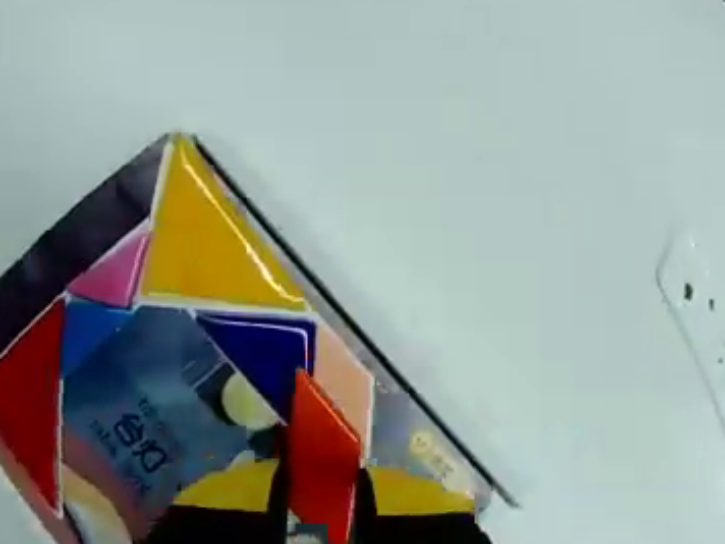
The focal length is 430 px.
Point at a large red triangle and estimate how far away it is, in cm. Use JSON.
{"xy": [19, 390], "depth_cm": 12.6}
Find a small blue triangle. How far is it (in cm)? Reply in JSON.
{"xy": [267, 349], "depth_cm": 13.9}
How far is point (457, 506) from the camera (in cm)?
8.4
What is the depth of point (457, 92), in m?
0.193
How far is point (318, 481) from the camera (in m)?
0.124
